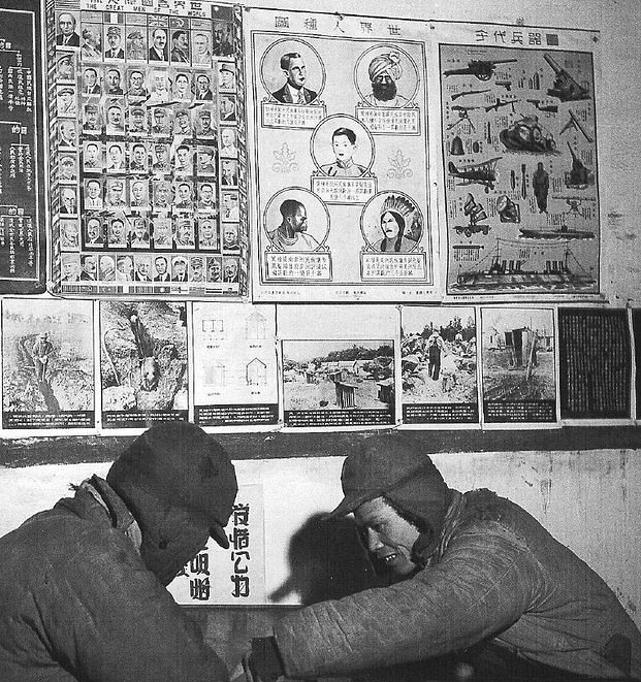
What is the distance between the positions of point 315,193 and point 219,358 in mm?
705

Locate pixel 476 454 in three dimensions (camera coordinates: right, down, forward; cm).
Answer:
(58, 42, 409)

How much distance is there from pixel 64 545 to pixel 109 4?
6.94 ft

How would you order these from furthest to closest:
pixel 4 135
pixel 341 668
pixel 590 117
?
1. pixel 590 117
2. pixel 4 135
3. pixel 341 668

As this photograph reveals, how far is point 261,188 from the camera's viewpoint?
3.93m

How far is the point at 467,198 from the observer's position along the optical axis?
13.7 ft

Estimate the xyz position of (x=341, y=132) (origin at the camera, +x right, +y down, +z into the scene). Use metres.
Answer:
(0.07, -0.76, 4.05)

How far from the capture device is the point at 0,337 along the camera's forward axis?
3607mm

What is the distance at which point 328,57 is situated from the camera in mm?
4057

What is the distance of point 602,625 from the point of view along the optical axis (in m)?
3.04

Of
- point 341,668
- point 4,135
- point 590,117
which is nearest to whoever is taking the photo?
point 341,668

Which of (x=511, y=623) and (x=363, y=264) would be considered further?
(x=363, y=264)

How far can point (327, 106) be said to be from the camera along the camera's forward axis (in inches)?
159

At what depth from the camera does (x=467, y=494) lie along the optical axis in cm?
327

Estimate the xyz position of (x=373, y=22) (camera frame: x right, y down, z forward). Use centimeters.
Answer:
(19, -118, 412)

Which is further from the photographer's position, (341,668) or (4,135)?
(4,135)

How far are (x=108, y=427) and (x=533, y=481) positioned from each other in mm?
1606

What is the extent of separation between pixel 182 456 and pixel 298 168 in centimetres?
162

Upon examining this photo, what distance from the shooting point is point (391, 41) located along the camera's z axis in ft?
13.6

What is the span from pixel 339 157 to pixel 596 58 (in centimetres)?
116

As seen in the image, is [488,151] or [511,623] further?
[488,151]

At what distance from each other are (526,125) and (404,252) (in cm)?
72

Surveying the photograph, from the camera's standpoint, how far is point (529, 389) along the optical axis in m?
4.17
